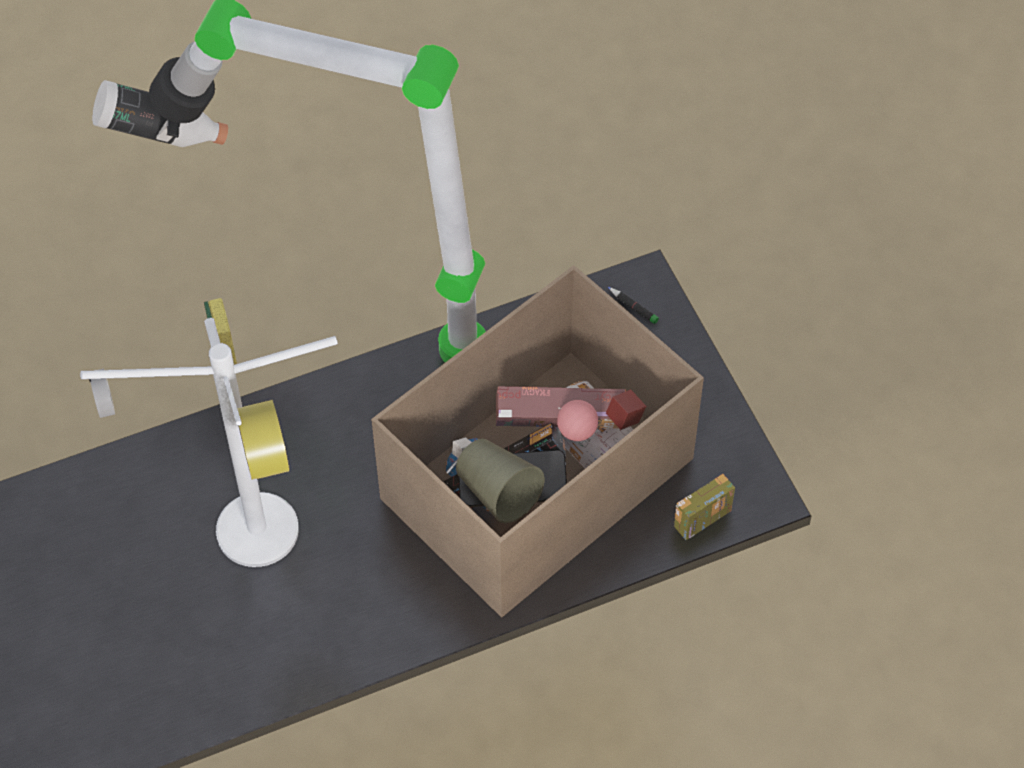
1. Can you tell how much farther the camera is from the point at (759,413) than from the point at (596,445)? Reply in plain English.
Around 1.0 meters, I think.
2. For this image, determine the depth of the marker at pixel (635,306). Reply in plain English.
The camera is 3.3 meters from the marker at pixel (635,306).
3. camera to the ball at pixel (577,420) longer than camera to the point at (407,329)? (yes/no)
no
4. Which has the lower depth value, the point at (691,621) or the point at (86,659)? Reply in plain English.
That would be the point at (86,659).
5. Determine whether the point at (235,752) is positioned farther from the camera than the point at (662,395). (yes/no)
yes
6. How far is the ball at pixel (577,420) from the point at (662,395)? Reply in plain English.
Estimated: 0.2 meters.
